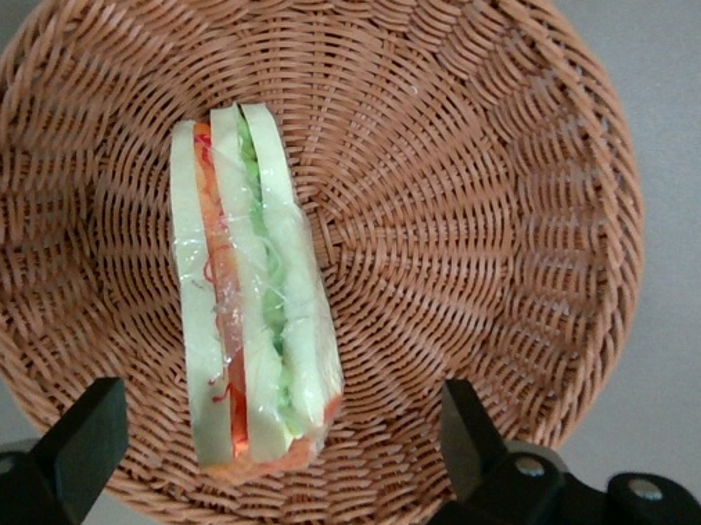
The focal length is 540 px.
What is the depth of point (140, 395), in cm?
27.7
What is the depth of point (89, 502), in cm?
12.5
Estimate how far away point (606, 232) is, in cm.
21.8
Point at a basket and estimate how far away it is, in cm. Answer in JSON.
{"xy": [463, 223], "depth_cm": 26.1}
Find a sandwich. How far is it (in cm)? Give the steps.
Pixel: (250, 291)
Endpoints: (181, 298), (321, 282)
Apparent size = √((321 - 181)² + (298 - 282)²) = 141 px
Actual size ≈ 5.0 cm
Depth = focal length · actual size / apparent size = 540 · 5.0 / 141 = 19.1 cm
